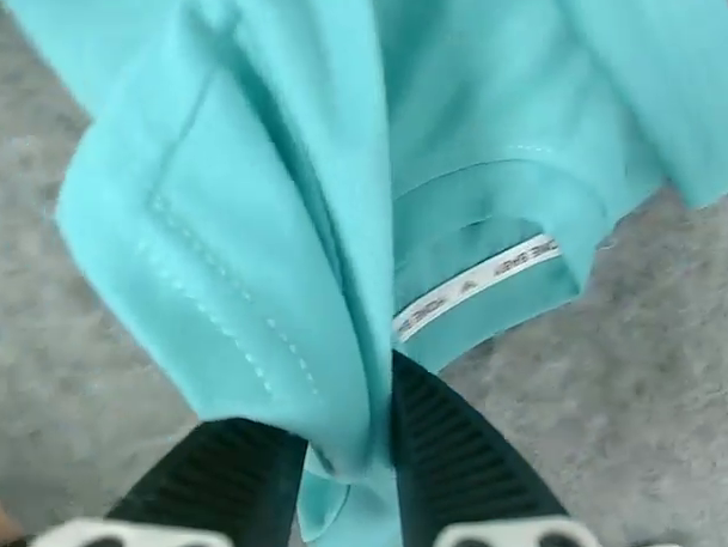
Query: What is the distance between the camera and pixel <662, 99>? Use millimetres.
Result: 153 millimetres
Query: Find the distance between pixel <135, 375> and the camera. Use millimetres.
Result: 202 millimetres
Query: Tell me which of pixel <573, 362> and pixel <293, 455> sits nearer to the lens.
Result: pixel <293, 455>
